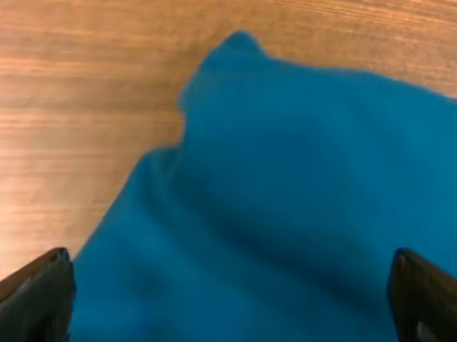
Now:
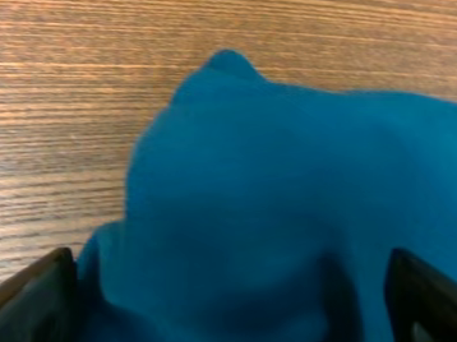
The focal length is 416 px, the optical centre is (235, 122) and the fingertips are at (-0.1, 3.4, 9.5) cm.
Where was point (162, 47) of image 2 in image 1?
[192, 26]
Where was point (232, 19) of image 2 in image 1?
[245, 8]
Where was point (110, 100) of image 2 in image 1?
[152, 63]
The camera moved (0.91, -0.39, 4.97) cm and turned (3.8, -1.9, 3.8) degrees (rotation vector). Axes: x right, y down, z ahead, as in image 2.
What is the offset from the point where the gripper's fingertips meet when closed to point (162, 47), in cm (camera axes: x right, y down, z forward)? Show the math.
Match in image 1: (192, 26)
Lens distortion: small
Corrected for the turn = (192, 26) rotated by (-3.8, 1.9, -3.8) degrees = (201, 57)
Disparity in x = 201 − 162 = 39 px
Pixels from centre = 201 − 235 = -34 px
Depth = (focal length × move right − pixels from centre × move ahead) ÷ disparity = (416 × 0.91 − (-34) × 4.97) ÷ 39 = (378.56 − (-168.98)) ÷ 39 = 547.54 ÷ 39 = 14.0 cm
Right of the camera = (x − centre x) × depth ÷ focal length = (162 − 235) × 14.0 ÷ 416 = -2.5 cm
Down from the camera = (y − centre y) × depth ÷ focal length = (47 − 122) × 14.0 ÷ 416 = -2.5 cm
Offset = (right, down, depth) − fingertips = (-2.5, -2.5, 14.0) − (-0.1, 3.4, 9.5) = (-2.4, -5.9, 4.5) cm
Between the fingers? no
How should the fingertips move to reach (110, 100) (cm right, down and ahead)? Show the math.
Match in image 1: (152, 63)
Lens distortion: small
Corrected for the turn = (152, 63) rotated by (-3.8, 1.9, -3.8) degrees = (164, 96)
Disparity in x = 164 − 110 = 54 px
Pixels from centre = 164 − 235 = -71 px
Depth = (focal length × move right − pixels from centre × move ahead) ÷ disparity = (416 × 0.91 − (-71) × 4.97) ÷ 54 = (378.56 − (-352.87)) ÷ 54 = 731.43 ÷ 54 = 13.5 cm
Right of the camera = (x − centre x) × depth ÷ focal length = (110 − 235) × 13.5 ÷ 416 = -4.1 cm
Down from the camera = (y − centre y) × depth ÷ focal length = (100 − 122) × 13.5 ÷ 416 = -0.7 cm
Offset = (right, down, depth) − fingertips = (-4.1, -0.7, 13.5) − (-0.1, 3.4, 9.5) = (-4.0, -4.1, 4.0) cm
Between the fingers? no
